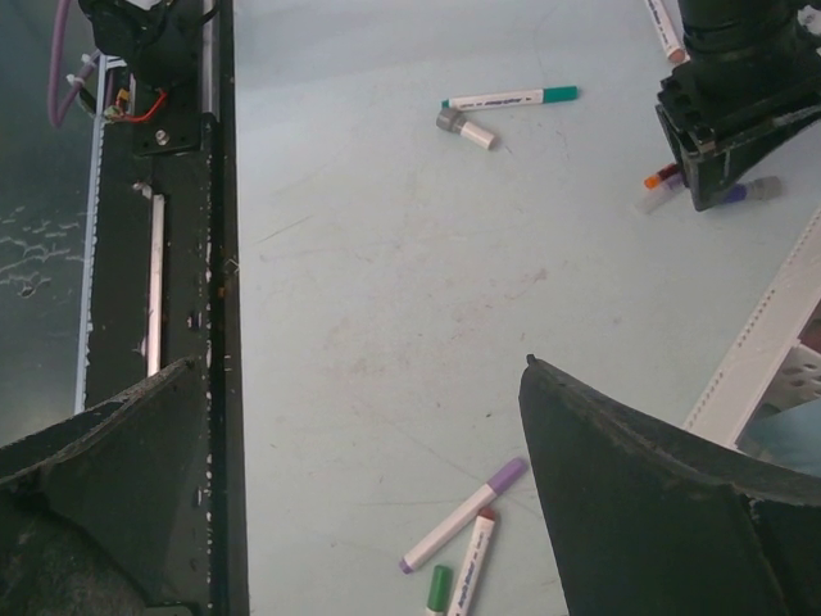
To line up with the purple-capped marker at [507, 475], the gripper must shift right.
To be level with the purple-capped marker at [507, 475], the gripper must still advance 8.7 cm.
